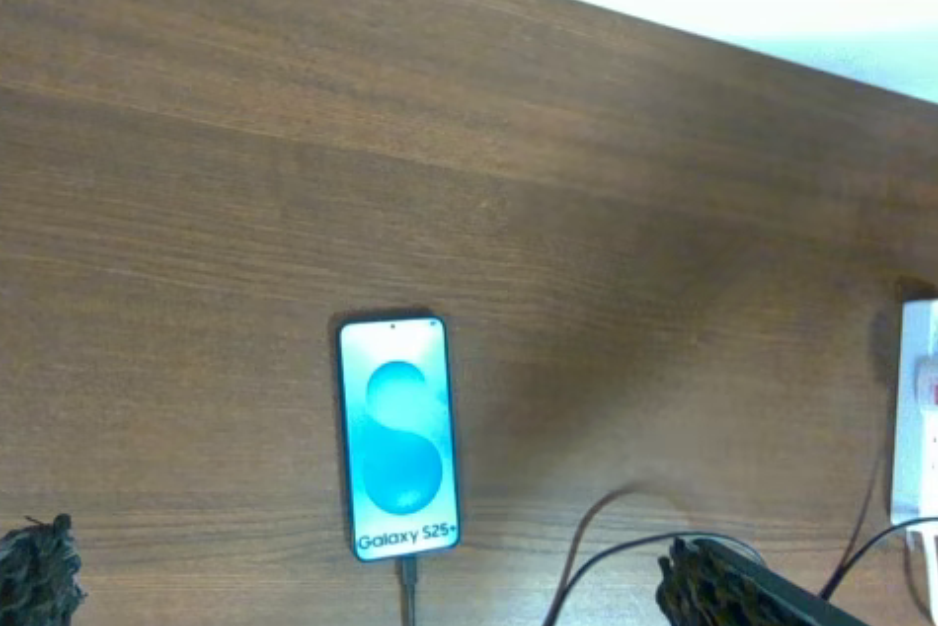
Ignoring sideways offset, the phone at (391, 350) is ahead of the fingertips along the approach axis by 31.1 centimetres.
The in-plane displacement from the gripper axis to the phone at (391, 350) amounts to 0.6 centimetres to the right and 12.1 centimetres down.
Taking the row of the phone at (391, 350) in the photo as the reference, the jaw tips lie below it.
